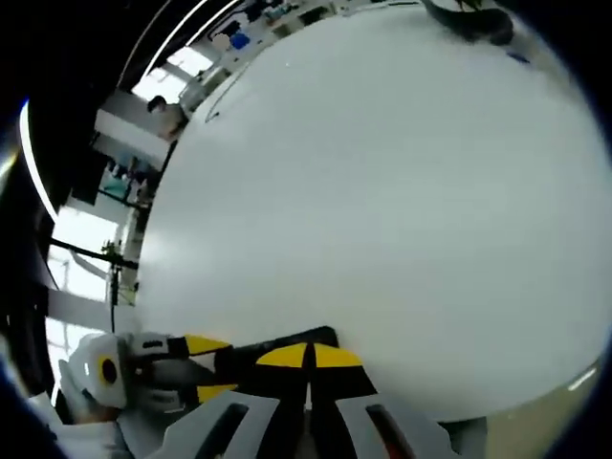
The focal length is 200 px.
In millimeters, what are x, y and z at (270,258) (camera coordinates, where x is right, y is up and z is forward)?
(-37, -13, 198)

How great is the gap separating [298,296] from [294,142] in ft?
0.590

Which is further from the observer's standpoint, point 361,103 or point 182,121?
point 182,121

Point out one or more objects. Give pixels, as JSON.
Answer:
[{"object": "remote", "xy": [323, 336]}]

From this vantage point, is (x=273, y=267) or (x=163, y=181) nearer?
(x=273, y=267)

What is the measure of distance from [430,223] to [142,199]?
243.0 cm

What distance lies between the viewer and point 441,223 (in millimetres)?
118

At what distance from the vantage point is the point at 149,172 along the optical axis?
66.34 inches

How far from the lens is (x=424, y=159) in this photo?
134 mm

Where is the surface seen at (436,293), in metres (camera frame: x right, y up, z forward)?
(0.084, -0.031, 0.110)

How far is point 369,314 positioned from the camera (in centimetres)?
13.2

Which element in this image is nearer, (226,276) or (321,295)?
(321,295)

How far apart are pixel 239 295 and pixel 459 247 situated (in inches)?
8.34

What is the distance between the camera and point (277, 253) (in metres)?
0.193

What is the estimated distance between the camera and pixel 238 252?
0.749 feet

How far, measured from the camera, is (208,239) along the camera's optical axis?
28.0cm

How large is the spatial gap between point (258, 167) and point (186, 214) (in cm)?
22.5

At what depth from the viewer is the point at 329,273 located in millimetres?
158
